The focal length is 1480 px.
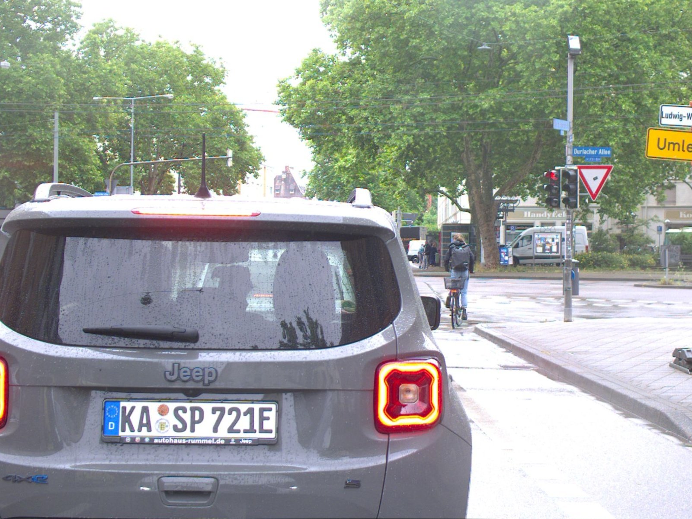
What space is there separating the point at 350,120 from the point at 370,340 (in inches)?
2772

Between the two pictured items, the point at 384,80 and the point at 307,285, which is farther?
the point at 384,80

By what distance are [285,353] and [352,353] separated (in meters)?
0.22

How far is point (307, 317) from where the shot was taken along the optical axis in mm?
4565

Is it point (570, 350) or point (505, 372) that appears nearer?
point (505, 372)

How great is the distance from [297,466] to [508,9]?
6721 cm

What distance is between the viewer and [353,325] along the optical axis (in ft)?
14.5

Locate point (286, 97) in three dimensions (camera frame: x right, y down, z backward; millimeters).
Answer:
(-3096, -8363, -76840)

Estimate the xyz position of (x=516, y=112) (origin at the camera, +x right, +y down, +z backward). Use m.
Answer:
(8.18, -7.05, -71.24)

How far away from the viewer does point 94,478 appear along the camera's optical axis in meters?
4.40

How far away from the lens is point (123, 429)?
172 inches

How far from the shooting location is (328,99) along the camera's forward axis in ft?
243

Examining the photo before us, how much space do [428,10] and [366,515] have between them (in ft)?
219

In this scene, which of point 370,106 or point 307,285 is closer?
point 307,285

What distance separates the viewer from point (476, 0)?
7144 centimetres

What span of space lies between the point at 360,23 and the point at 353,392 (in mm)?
68824

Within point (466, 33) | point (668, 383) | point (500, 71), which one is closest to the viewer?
point (668, 383)

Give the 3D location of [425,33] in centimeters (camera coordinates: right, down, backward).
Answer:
(380, -1073, -7073)

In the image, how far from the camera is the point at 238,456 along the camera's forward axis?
4.34 metres

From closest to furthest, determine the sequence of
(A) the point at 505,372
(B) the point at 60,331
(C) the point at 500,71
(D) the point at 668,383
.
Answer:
1. (B) the point at 60,331
2. (D) the point at 668,383
3. (A) the point at 505,372
4. (C) the point at 500,71

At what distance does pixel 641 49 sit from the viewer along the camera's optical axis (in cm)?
6975

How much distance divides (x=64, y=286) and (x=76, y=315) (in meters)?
0.09

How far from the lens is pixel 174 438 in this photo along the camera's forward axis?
4420 millimetres
